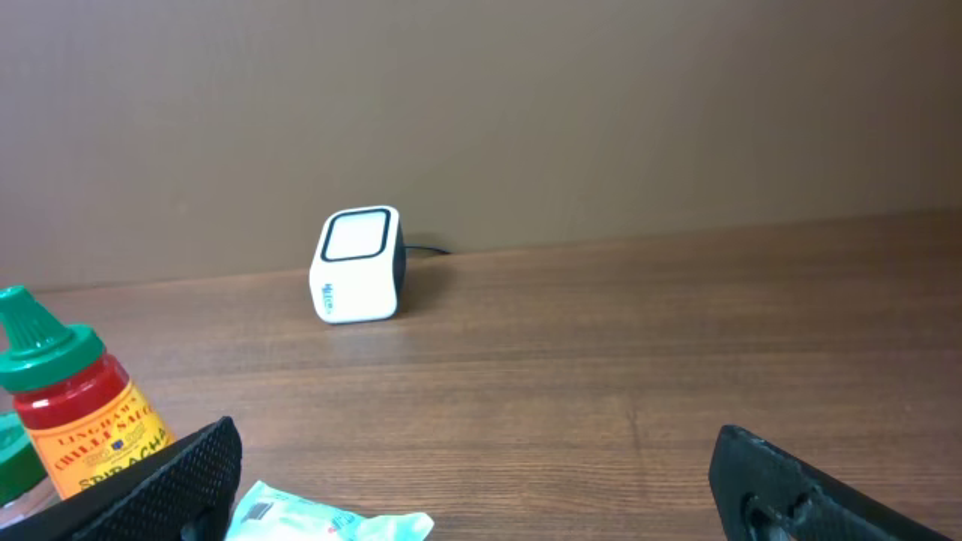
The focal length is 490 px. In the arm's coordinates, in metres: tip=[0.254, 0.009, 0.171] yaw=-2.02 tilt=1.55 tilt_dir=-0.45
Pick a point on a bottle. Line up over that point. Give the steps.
Bottle: pixel (95, 427)
Where the gripper would land: below the image
Gap right in the image ≈ -0.195 m
Gap up in the image ≈ 0.106 m
Image right, in the arm's axes = (cos(yaw), sin(yaw)) = (cos(-2.02), sin(-2.02)) = (-0.434, -0.901)
Image up, in the arm's axes = (-sin(yaw), cos(yaw)) = (0.901, -0.434)
Move = gap right * image right + gap up * image up = -0.195 * (-0.434, -0.901) + 0.106 * (0.901, -0.434) = (0.180, 0.130) m
Target = tip + move = (0.254, 0.009) + (0.180, 0.130) = (0.434, 0.139) m
Length of the move = sqrt(0.180^2 + 0.130^2) = 0.222 m
Lined up to begin with (within 0.02 m)? 0.222 >= 0.02, so no
